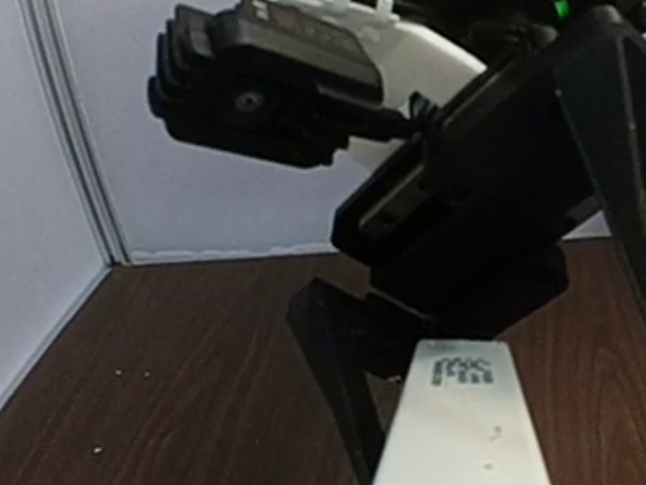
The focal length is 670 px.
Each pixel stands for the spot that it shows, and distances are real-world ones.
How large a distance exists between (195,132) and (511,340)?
0.49 m

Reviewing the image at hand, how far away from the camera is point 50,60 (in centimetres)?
82.2

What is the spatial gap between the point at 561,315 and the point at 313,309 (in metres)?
0.46

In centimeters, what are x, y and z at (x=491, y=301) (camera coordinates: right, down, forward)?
(5.6, 2.0, 21.8)

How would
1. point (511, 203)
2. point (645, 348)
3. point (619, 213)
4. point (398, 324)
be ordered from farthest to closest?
point (645, 348)
point (398, 324)
point (511, 203)
point (619, 213)

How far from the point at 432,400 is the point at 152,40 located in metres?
0.75

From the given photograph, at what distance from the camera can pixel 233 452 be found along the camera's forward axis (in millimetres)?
541

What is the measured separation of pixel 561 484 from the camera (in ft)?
1.43

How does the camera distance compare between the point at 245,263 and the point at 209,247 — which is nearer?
the point at 245,263

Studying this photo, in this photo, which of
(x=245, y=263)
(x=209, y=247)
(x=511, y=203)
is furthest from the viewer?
(x=209, y=247)

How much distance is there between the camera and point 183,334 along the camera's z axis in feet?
2.34

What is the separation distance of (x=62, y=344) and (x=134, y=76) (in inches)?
13.37

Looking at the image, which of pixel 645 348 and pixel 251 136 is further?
pixel 645 348

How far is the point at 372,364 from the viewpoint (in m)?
0.21

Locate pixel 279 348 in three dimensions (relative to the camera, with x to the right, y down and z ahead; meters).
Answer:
(-0.044, 0.104, 0.655)

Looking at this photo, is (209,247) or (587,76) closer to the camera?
(587,76)

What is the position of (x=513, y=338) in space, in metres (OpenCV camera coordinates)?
(0.174, 0.089, 0.591)

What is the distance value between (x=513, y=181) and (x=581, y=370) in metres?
0.40

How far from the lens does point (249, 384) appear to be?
0.62 meters

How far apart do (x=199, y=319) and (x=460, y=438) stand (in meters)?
0.64

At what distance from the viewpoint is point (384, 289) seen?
0.23m

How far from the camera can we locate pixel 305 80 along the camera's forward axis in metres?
0.15

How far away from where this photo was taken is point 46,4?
31.27 inches
